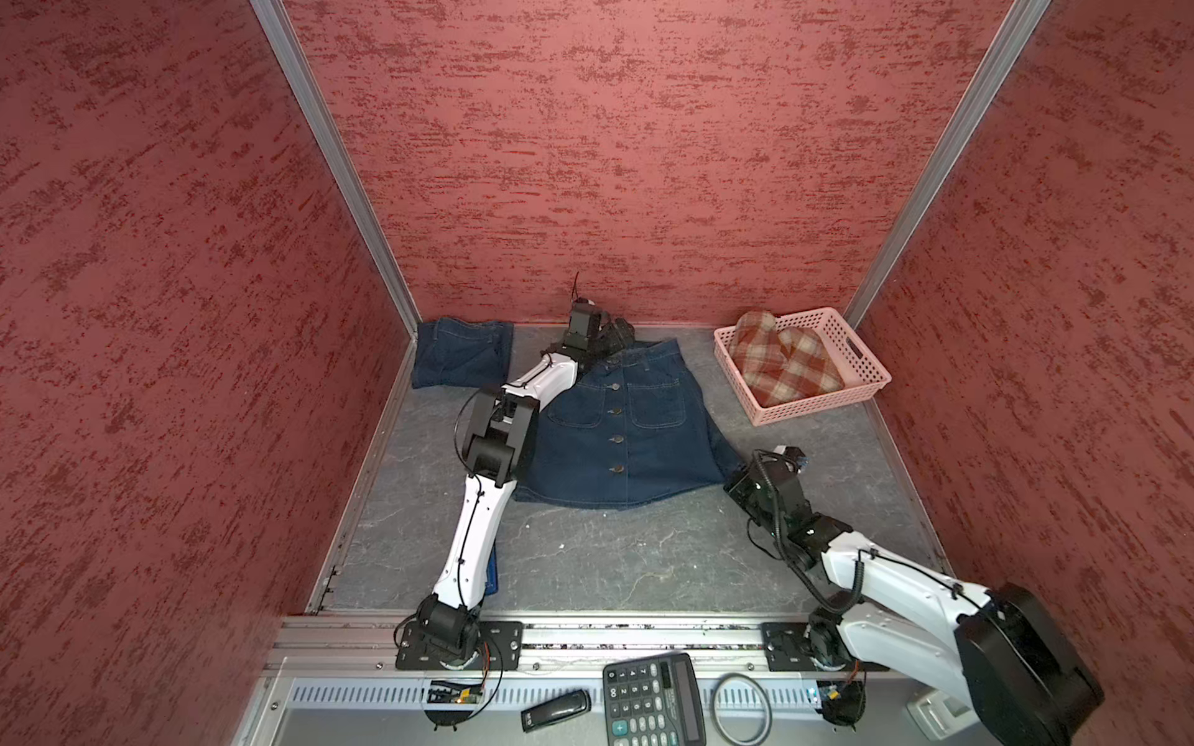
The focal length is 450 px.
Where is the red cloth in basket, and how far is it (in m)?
(776, 365), 1.071 m
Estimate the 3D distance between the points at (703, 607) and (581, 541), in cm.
24.8
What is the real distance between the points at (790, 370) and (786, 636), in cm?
59.2
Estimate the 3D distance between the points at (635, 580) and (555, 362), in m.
0.42
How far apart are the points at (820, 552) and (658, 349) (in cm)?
65.5
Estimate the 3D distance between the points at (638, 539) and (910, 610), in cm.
46.1
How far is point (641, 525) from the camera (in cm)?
89.0
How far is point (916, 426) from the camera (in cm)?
100.7
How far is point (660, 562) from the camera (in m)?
0.84
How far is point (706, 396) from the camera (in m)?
1.09
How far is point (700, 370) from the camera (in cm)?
115.5
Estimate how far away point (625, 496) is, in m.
0.91
